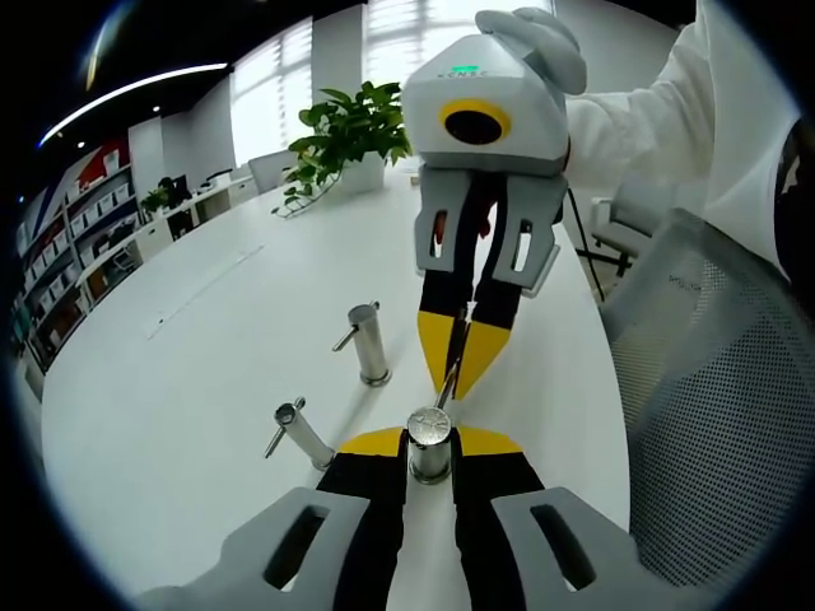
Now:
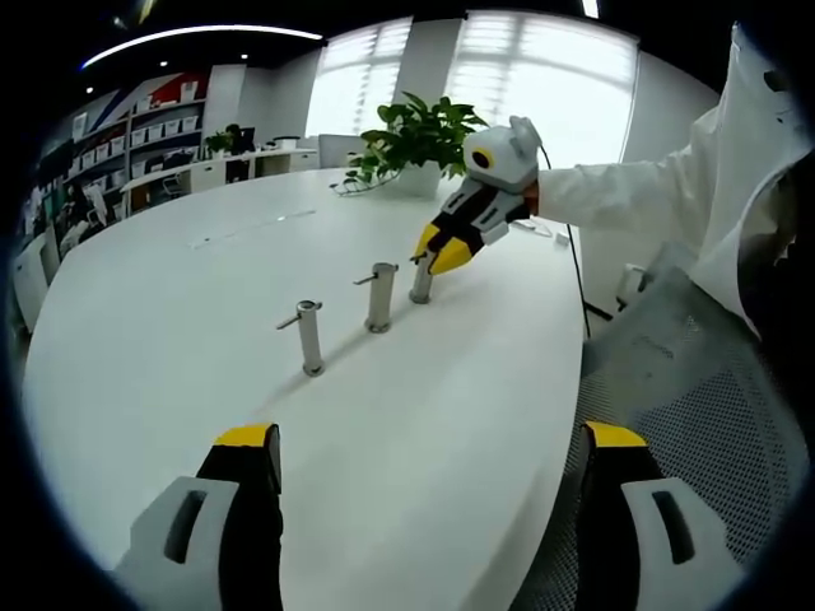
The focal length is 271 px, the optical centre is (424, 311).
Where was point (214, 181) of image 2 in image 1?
[161, 242]
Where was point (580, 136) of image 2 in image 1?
hidden
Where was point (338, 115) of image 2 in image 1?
[263, 135]
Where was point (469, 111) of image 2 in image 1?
[395, 89]
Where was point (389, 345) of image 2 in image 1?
[399, 398]
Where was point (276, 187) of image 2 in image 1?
[221, 229]
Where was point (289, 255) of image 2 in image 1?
[249, 312]
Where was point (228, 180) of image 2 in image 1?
[175, 235]
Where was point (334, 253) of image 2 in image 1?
[297, 293]
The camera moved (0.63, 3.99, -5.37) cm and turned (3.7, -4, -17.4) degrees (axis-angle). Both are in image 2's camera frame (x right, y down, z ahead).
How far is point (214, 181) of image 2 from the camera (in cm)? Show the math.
In image 1: (161, 242)
Lens distortion: too large to triangulate
Depth by eye ≈ 174.2 cm
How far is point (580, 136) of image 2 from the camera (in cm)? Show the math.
In image 1: hidden, so can't triangulate
Depth by eye ≈ 161.6 cm
